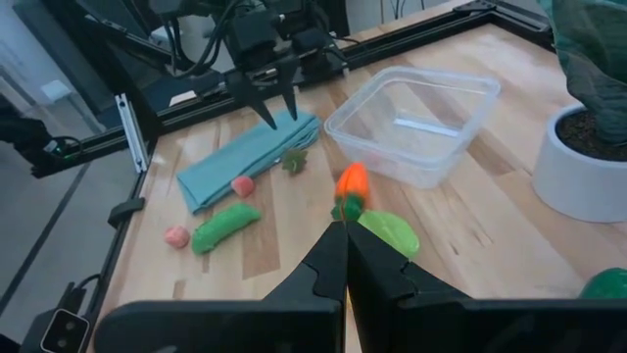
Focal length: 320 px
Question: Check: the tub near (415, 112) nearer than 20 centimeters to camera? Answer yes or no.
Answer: no

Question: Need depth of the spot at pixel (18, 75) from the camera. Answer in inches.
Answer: I'd say 61 inches.

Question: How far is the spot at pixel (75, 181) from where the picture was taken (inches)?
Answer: Roughly 92 inches.

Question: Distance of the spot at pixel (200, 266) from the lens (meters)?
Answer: Its depth is about 0.39 meters.

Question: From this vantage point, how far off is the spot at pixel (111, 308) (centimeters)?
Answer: Somewhere near 38 centimeters.

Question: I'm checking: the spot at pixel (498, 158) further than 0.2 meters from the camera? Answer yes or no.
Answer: yes

